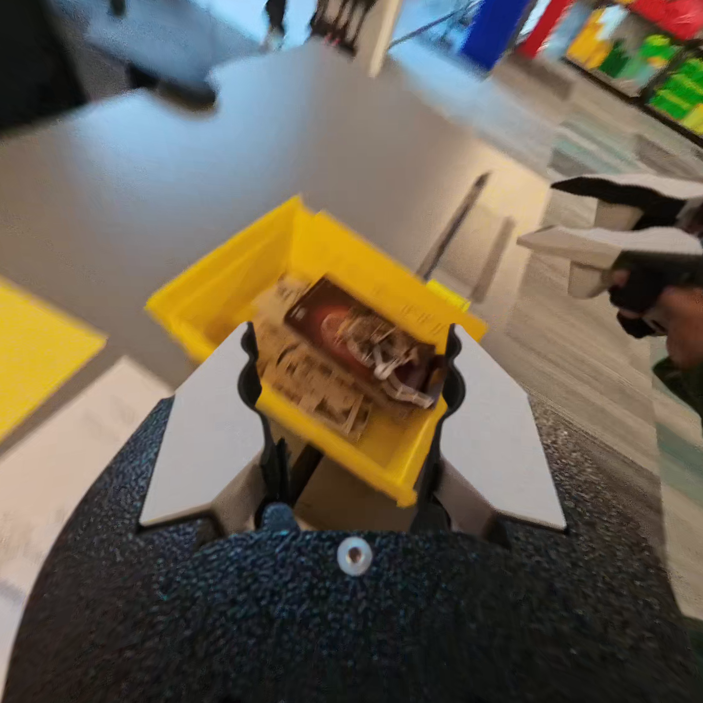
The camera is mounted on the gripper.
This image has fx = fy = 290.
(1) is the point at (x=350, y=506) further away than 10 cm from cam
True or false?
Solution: true
